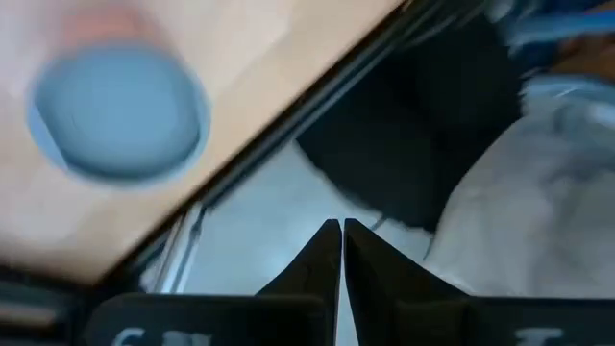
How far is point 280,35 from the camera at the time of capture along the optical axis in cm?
22.8

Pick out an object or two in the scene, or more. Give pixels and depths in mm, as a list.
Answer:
- blue-topped can [121,110]: 205 mm

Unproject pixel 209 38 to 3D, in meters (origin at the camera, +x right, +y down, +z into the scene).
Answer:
(-0.068, -0.092, 0.206)

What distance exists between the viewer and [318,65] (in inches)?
10.26

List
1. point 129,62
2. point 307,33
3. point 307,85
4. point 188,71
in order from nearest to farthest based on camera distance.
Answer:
point 129,62 → point 188,71 → point 307,33 → point 307,85

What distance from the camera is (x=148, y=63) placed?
7.75 inches

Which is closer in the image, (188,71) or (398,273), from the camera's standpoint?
(398,273)

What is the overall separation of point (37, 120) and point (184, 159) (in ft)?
0.304

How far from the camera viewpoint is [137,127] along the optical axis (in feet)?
0.712

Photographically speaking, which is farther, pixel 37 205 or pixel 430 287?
pixel 37 205

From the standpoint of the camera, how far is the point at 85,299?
257 millimetres

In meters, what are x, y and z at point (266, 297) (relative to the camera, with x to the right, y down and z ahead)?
(-0.005, 0.014, 0.036)

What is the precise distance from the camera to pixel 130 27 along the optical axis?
0.181 metres

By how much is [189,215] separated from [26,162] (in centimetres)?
11.6

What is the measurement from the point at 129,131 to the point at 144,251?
11.7cm

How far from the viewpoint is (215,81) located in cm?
22.6

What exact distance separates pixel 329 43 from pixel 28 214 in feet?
0.832

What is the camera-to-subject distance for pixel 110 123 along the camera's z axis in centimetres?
20.6
